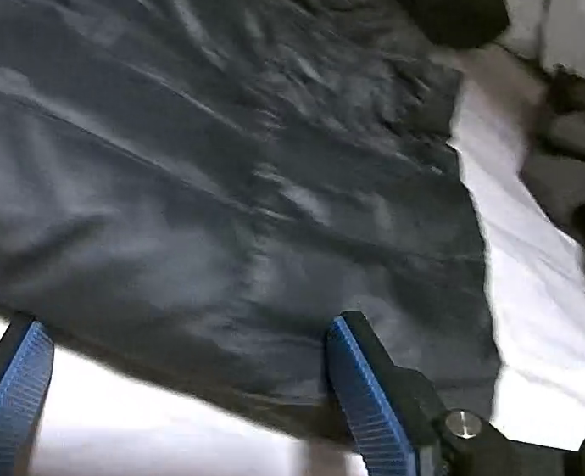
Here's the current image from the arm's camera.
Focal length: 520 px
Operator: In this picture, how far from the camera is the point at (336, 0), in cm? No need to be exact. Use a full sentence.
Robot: The range from the camera to the point at (336, 0) is 27 centimeters.
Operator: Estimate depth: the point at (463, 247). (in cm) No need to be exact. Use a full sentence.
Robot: The camera is separated from the point at (463, 247) by 18 centimeters.
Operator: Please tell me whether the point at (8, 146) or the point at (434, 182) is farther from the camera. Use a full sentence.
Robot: Comparing the point at (8, 146) with the point at (434, 182), the object at greater depth is the point at (434, 182).
